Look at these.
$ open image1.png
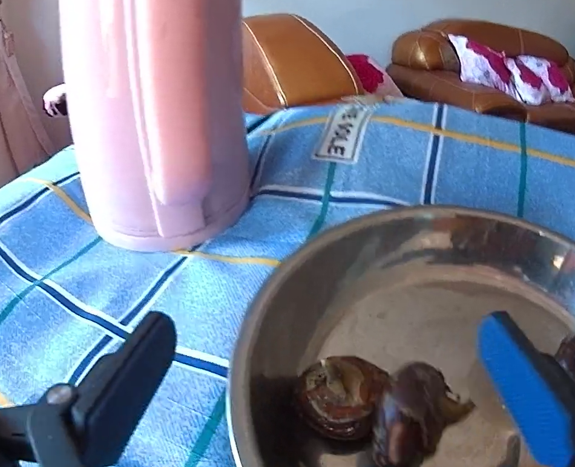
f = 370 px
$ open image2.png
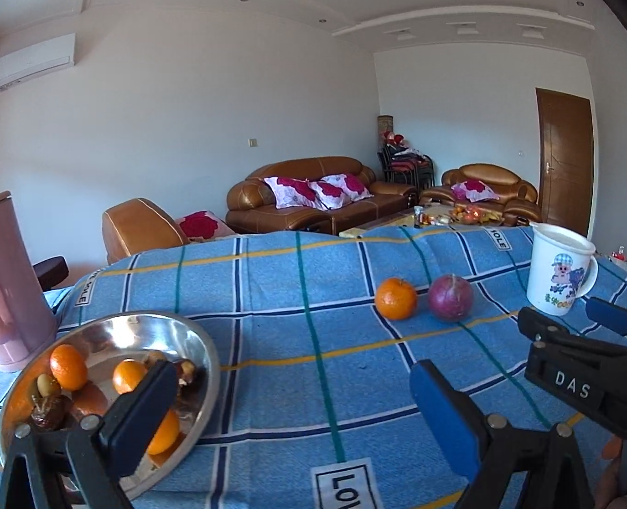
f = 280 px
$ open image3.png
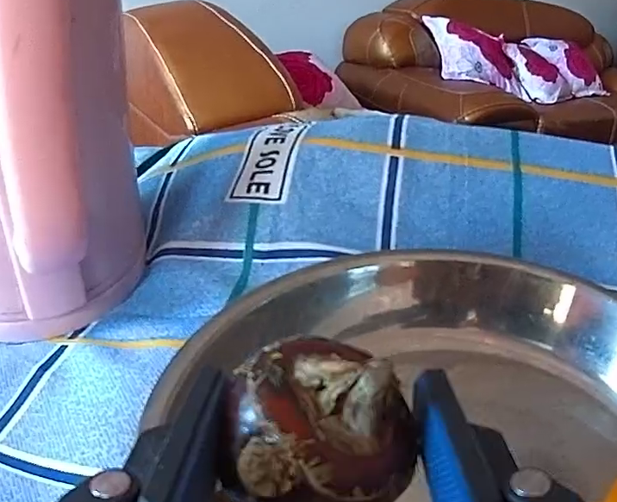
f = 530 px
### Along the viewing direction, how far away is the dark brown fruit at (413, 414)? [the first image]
Approximately 12 cm

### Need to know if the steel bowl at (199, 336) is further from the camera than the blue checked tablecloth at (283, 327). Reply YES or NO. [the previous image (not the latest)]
NO

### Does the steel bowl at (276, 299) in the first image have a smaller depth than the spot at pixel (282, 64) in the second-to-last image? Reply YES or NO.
YES

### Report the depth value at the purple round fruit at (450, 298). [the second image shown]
Approximately 25 cm

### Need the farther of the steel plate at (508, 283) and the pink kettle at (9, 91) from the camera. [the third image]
The steel plate

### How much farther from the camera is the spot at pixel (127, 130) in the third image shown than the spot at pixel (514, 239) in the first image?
6 cm

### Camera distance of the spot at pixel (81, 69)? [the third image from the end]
Approximately 18 cm

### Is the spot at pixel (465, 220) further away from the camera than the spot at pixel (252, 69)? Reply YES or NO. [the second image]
NO

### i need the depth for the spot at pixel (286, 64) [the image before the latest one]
Approximately 277 cm

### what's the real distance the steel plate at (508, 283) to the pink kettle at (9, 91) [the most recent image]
Approximately 22 cm

